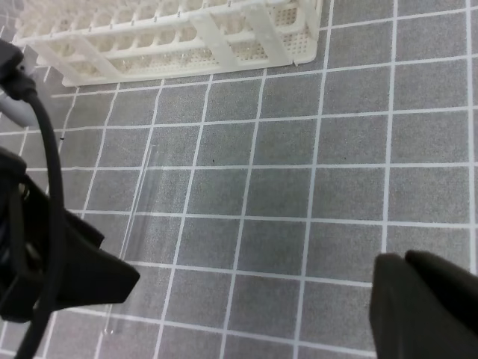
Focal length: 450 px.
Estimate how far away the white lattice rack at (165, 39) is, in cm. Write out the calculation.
True size ≈ 23.7 cm
Edges: (35, 50), (318, 25)
Size in pixels = √((318 - 35)² + (50 - 25)²) = 284 px
Distance from the camera = focal length × true size / size in pixels = 450 × 23.7 / 284 = 37.6 cm
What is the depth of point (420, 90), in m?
0.306
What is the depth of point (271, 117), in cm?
34.3
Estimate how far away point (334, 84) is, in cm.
33.2
